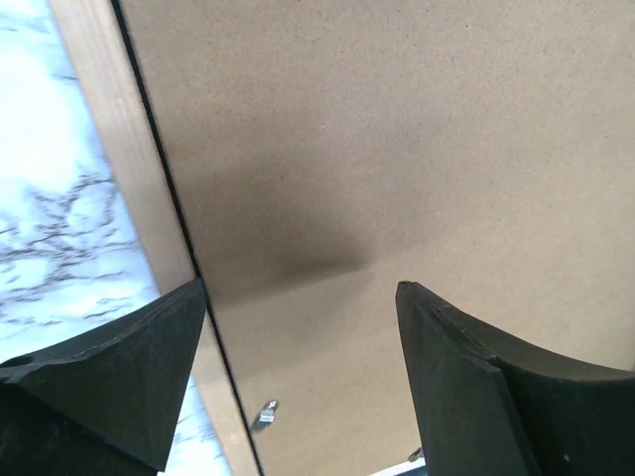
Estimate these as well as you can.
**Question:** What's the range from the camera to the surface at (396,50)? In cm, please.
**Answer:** About 13.2 centimetres

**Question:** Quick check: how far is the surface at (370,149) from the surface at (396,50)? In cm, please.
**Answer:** About 3.5 centimetres

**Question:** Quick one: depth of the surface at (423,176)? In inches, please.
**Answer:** About 6.3 inches

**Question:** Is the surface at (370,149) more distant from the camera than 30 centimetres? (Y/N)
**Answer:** N

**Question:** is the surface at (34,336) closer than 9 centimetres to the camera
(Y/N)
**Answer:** N

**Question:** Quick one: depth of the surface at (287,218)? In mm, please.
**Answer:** About 154 millimetres

